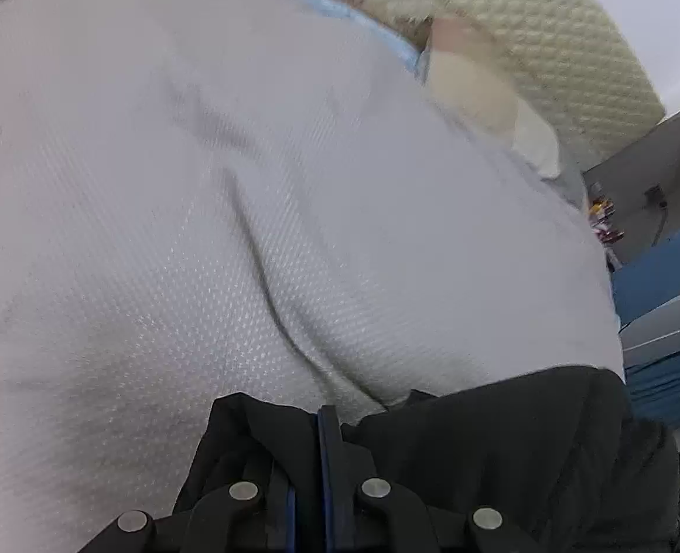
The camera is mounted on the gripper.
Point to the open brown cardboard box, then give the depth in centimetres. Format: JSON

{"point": null, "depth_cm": null}

Can you measure the pale grey textured bedspread at x=172, y=244 to point x=174, y=498, in centimetres? Format: JSON

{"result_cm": 17.8}

